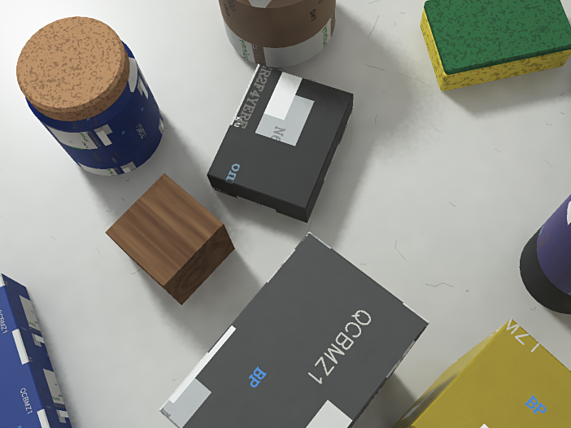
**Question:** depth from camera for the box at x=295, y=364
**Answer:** I'd say 27.3 centimeters.

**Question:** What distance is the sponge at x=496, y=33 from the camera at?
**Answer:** Close to 47.9 centimeters.

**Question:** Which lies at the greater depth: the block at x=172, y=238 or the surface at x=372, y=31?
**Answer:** The surface at x=372, y=31 is the farther one.

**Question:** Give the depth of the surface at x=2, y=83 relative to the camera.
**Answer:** 52.5 centimeters from the camera.

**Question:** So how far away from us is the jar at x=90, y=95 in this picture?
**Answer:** Approximately 40.4 centimeters.

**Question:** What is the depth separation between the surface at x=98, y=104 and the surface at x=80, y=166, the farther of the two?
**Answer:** About 8.0 centimeters.

